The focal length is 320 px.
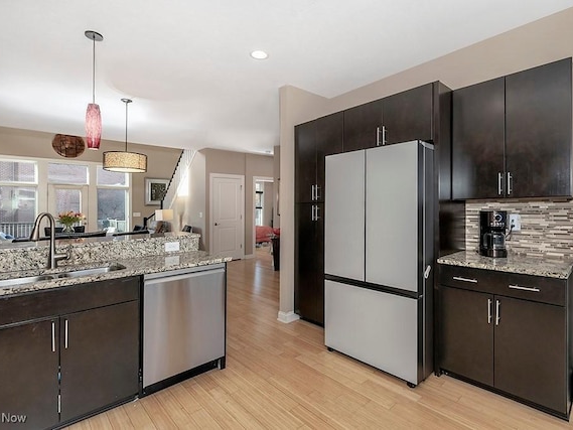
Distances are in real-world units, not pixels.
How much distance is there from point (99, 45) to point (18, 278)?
2088mm

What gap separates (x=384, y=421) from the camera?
1.95 m

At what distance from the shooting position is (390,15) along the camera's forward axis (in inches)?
92.8

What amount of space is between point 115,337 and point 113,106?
374cm

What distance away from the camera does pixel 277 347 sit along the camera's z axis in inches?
119

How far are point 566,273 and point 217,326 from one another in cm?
241

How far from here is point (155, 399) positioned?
86.7 inches

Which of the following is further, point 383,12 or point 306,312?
point 306,312

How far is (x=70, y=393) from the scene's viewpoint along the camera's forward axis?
6.23 feet

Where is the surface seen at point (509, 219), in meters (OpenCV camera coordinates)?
(1.85, 0.03, 2.58)

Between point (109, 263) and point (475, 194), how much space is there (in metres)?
2.92

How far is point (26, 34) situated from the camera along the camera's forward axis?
2.70 m

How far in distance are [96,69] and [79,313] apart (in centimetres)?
270

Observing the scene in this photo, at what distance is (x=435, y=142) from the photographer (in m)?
2.46

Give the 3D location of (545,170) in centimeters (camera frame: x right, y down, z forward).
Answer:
(182, -31, 218)

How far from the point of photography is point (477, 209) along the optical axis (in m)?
2.76

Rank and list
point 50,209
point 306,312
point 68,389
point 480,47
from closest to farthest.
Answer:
point 68,389 < point 480,47 < point 306,312 < point 50,209

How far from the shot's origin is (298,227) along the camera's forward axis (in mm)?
3734

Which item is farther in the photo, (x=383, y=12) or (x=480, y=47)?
(x=480, y=47)

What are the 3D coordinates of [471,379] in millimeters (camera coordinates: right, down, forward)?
(1356, 1200, 2283)

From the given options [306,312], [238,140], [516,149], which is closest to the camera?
[516,149]

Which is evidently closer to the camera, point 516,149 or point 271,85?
point 516,149

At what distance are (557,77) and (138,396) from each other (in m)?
3.59
